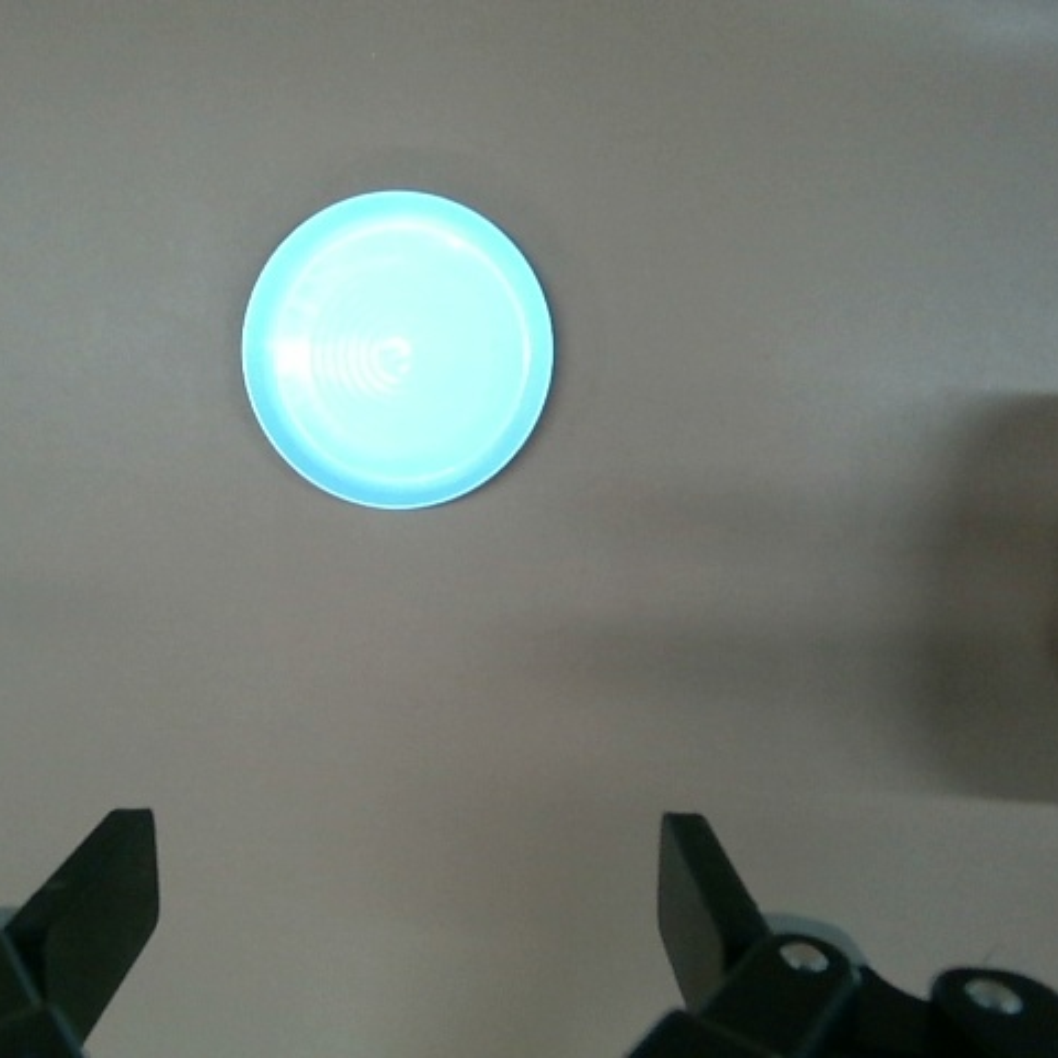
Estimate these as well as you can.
Check whether the width of the light blue plate at 397,325 is under 400 mm. (Y/N)
Y

How far away from the viewer does the light blue plate at 397,325 sit? Report lengths in mm. Tell me briefly.
The camera is 517 mm from the light blue plate at 397,325.

